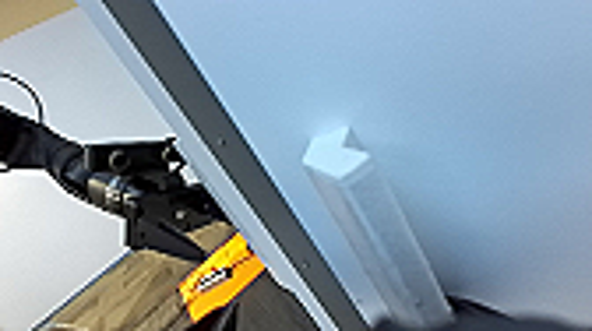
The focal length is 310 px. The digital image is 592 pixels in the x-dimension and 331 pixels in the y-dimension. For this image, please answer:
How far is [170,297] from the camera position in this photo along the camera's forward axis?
2.105 meters

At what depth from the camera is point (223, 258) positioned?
2131mm

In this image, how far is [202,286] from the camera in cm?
198.2

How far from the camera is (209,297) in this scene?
190.0 centimetres

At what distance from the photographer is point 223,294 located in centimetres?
185.5

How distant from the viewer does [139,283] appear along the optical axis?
8.237ft
